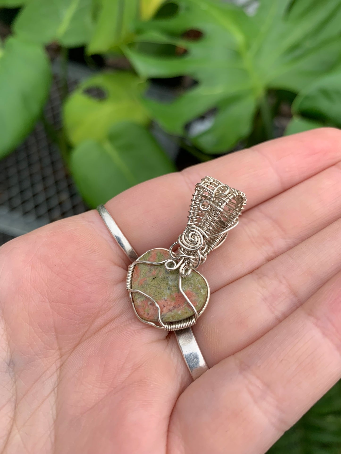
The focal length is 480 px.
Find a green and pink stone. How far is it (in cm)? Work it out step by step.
Location: (166, 289)
Edges: (133, 273), (201, 308)
Apparent span = √((201 − 133)² + (308 − 273)²) = 76 px
Physical span ≈ 2.3 cm
Depth = focal length × physical span ÷ apparent span = 480 × 2.3 ÷ 76 = 14.5 cm
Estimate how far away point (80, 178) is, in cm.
18.3
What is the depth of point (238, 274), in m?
0.15
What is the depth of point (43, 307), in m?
0.14
